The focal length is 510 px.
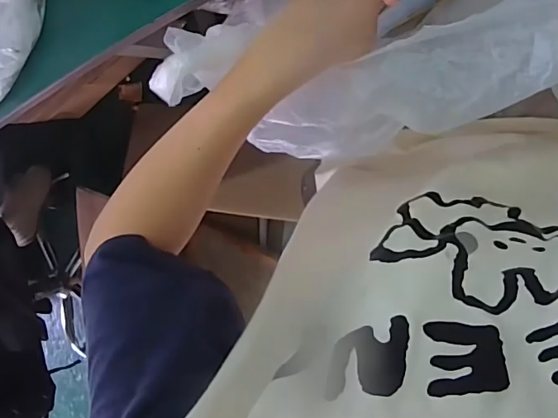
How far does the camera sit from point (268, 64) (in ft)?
1.01

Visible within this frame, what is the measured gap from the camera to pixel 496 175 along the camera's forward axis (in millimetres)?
411

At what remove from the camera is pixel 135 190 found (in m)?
0.33

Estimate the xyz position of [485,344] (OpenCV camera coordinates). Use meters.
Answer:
(0.091, 0.065, 0.212)

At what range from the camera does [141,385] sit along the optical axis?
0.24m

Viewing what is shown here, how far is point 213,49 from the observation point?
1.068ft

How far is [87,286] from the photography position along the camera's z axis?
0.32 meters

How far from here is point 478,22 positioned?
10.98 inches

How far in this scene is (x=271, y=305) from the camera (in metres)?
0.31

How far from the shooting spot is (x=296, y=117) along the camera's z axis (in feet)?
1.22
